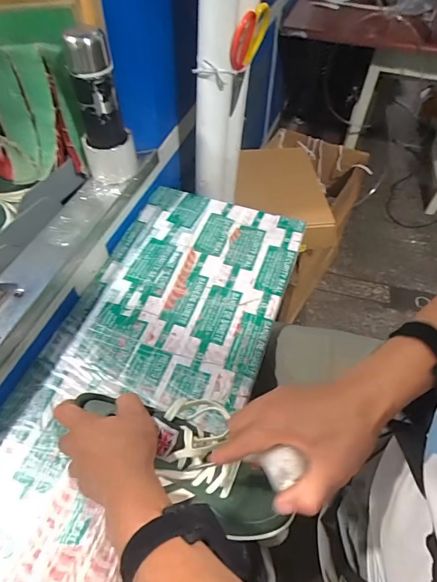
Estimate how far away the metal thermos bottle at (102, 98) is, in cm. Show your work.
Opposite edges: (79, 27), (118, 183)
Actual size ≈ 27.1 cm
Apparent size = √((118 - 79)² + (183 - 27)²) = 161 px
Focal length ≈ 390 px
Distance from the camera = focal length · actual size / apparent size = 390 · 27.1 / 161 = 65.6 cm
